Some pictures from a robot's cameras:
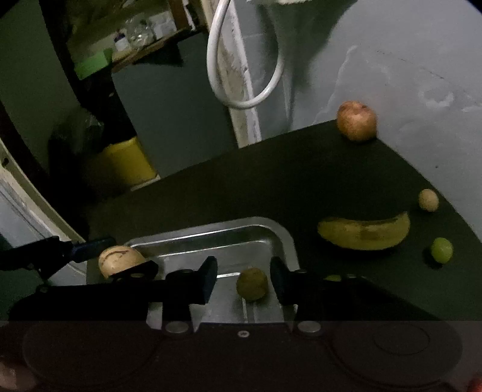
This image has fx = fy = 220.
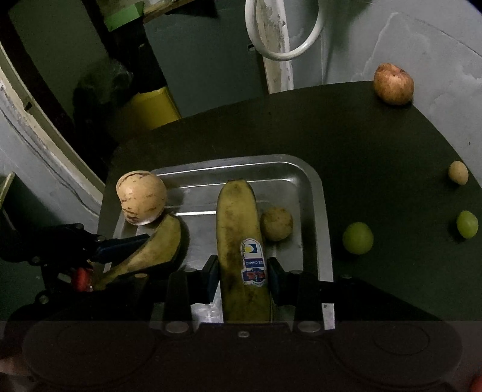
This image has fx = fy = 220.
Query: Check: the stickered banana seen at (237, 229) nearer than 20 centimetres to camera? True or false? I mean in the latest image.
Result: True
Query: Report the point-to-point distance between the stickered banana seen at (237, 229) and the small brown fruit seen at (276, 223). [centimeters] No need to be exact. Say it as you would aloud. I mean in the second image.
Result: Four centimetres
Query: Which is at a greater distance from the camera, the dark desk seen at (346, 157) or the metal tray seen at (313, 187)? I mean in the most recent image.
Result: The dark desk
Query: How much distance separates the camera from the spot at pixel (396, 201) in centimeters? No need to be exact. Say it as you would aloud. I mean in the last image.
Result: Eighteen centimetres
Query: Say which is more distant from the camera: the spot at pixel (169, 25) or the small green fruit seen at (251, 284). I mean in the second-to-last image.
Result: The spot at pixel (169, 25)
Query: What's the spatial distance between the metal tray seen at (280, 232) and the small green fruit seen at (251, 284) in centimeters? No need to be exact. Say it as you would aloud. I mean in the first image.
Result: Six centimetres
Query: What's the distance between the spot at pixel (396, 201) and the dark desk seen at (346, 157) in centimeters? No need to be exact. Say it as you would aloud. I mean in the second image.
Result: Seven centimetres
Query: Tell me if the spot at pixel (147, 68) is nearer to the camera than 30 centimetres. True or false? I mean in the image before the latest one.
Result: False
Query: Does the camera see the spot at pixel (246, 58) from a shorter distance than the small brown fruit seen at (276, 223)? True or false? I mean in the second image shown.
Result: False
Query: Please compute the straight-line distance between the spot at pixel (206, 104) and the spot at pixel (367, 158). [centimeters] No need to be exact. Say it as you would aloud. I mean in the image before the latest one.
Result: Seventy-nine centimetres
